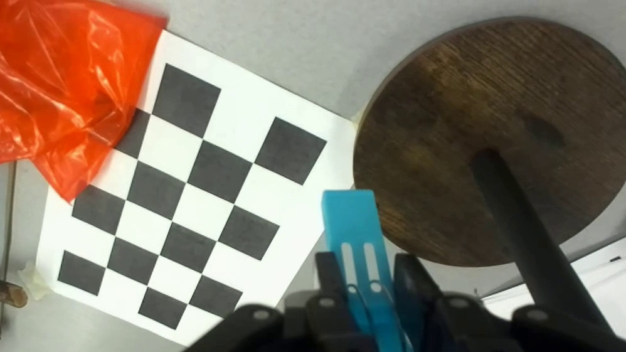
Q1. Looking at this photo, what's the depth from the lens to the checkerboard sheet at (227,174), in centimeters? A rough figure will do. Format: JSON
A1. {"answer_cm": 35}

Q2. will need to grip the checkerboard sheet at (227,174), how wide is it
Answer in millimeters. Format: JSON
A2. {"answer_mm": 174}

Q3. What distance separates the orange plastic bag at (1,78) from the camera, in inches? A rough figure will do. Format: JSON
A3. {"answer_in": 12}

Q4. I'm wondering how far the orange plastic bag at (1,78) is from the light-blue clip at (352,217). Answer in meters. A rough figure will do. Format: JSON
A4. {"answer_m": 0.26}

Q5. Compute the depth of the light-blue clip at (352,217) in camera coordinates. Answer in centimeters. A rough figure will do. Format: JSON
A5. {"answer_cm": 19}

